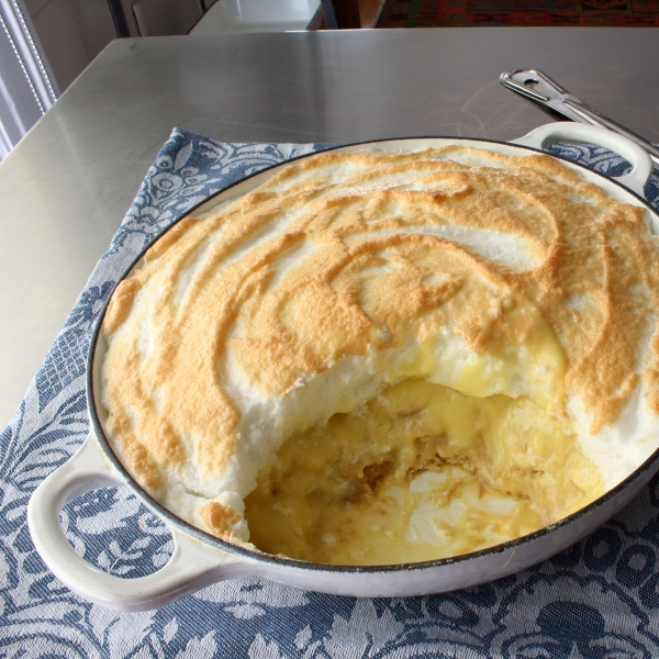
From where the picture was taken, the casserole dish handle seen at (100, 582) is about 0.454 m away.
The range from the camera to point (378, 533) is 0.555 m.
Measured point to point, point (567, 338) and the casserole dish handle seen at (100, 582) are 0.254 m apart.
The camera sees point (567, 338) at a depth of 0.515 m.
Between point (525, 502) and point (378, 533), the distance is 0.083 m.
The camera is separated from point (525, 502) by 0.561 m.
